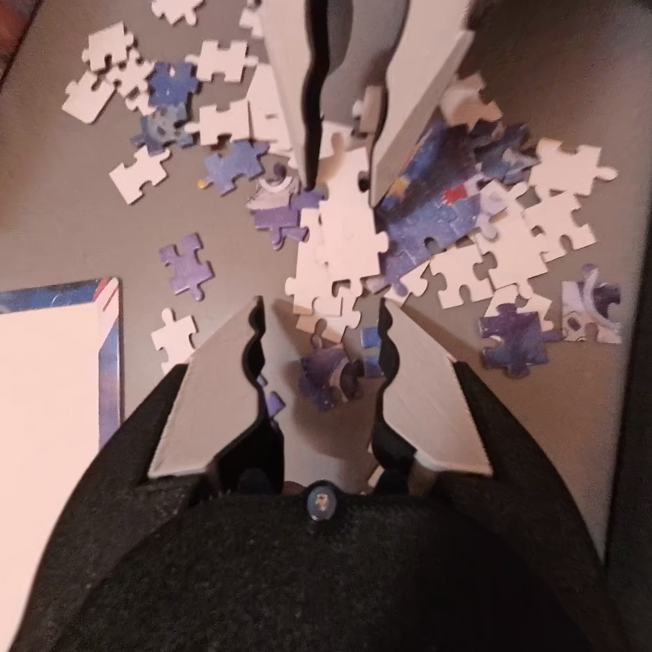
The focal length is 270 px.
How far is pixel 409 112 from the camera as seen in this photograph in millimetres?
101

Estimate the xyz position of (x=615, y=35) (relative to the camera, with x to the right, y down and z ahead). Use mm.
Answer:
(163, -164, 154)

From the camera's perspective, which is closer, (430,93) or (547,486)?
(547,486)

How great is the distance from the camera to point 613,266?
14.4cm

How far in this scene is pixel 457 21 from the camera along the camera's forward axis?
0.271 feet

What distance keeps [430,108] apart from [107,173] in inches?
7.98

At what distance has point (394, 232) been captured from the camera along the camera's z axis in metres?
0.157

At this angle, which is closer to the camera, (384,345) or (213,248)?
(384,345)

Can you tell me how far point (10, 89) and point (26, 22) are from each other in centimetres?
5.0

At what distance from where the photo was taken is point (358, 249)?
0.158 m

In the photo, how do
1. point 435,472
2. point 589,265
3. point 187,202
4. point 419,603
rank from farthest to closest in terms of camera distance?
point 187,202 → point 589,265 → point 435,472 → point 419,603

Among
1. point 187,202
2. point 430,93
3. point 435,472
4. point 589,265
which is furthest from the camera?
point 187,202

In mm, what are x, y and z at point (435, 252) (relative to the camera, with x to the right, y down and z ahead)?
(62, -41, 154)

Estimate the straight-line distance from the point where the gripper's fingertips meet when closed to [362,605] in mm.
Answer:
126

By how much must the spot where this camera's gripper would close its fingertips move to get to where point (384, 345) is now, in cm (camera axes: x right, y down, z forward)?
(2.3, 2.2, -4.6)

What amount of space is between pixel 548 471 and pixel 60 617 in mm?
93

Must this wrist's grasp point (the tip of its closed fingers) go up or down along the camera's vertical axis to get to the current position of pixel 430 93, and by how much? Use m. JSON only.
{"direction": "up", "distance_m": 0.068}

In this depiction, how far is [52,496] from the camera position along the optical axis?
16.3cm

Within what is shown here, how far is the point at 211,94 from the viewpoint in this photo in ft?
0.591

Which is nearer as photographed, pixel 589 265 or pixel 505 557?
pixel 505 557

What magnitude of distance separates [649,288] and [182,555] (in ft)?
0.697

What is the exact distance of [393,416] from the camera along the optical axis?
0.073m

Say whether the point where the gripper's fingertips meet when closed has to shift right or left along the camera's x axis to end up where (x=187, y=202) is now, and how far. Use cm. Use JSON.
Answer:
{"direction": "left", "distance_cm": 8.8}

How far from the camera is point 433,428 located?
2.76 inches

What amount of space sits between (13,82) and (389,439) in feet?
1.122

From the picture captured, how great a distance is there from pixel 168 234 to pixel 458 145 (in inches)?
7.20

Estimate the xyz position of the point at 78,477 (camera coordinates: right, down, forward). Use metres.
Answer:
(-0.147, 0.090, 0.163)
